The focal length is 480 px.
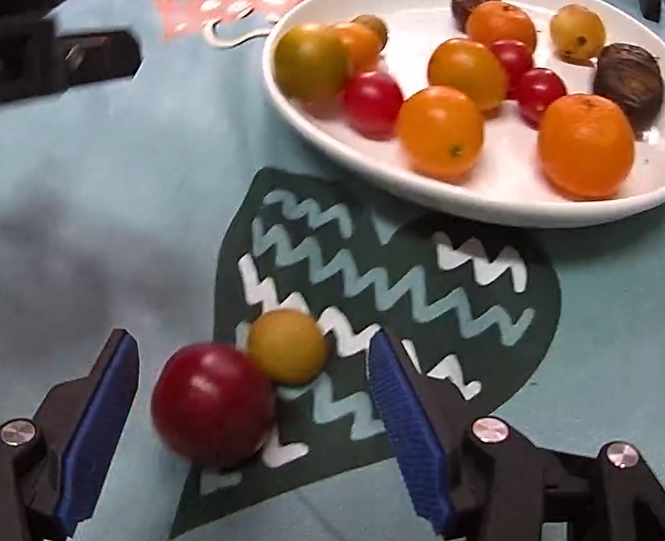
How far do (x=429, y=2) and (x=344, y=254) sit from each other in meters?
0.230

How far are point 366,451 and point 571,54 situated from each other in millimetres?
262

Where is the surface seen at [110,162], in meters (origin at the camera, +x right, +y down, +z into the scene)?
(-0.123, -0.059, 0.242)

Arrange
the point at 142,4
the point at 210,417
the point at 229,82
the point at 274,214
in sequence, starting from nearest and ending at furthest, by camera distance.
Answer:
the point at 210,417, the point at 274,214, the point at 229,82, the point at 142,4

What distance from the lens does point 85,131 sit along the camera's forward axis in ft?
0.858

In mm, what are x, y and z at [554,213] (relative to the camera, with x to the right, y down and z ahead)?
(78, -18, 153)

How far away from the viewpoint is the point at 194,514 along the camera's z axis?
13.5 centimetres

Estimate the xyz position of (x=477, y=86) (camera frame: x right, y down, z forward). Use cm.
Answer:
(7.3, -8.7, 21.3)

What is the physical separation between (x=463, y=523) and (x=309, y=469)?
0.083 metres

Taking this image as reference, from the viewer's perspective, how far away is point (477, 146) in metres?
0.187

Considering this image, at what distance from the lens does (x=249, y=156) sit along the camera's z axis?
0.231 meters

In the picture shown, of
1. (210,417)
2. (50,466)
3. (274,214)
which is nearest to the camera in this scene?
(50,466)

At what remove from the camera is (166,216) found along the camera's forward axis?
0.215 m

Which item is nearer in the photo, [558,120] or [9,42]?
[9,42]

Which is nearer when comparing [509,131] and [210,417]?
[210,417]

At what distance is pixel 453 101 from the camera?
184 mm

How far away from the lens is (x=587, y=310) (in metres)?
0.169

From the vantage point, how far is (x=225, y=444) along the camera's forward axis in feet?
0.430

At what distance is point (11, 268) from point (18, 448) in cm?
17.6

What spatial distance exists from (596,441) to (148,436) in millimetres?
154

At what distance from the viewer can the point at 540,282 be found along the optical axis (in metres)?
0.178

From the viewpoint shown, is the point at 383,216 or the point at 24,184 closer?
the point at 383,216

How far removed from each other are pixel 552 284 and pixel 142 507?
17.0 cm
